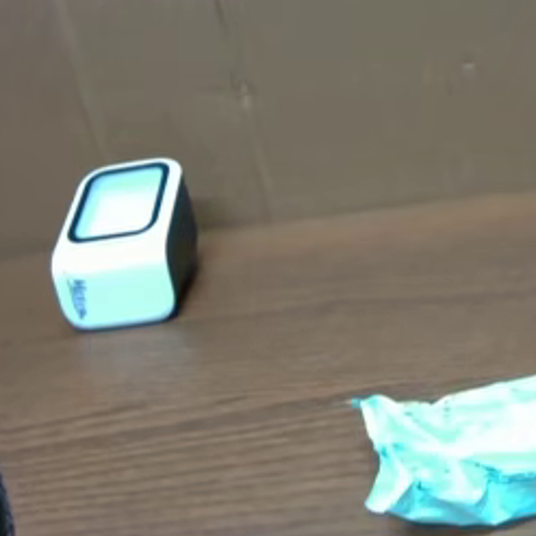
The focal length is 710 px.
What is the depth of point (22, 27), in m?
0.62
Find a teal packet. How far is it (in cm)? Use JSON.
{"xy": [493, 452], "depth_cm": 31.7}
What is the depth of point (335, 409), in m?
0.40
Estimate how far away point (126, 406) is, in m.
0.44
